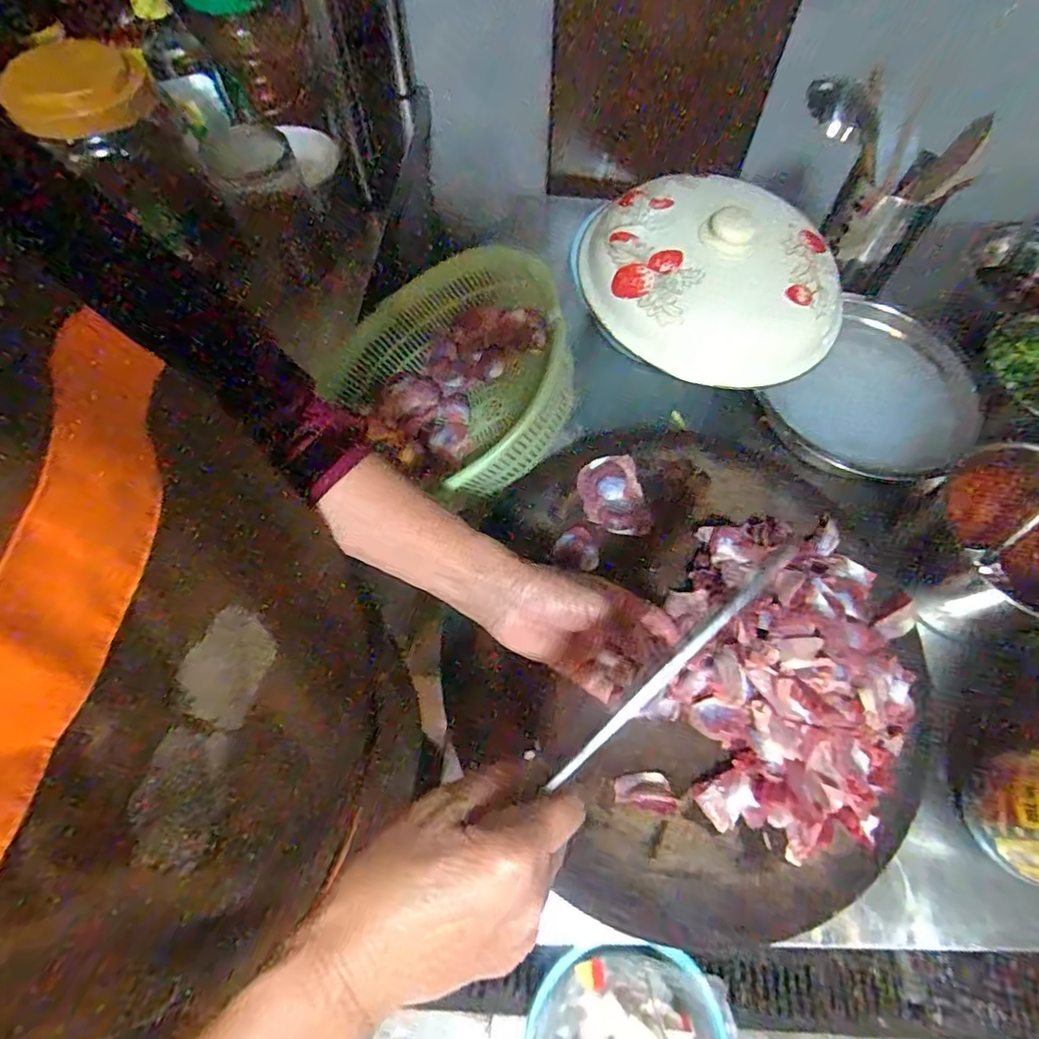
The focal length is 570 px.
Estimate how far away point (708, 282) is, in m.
0.53
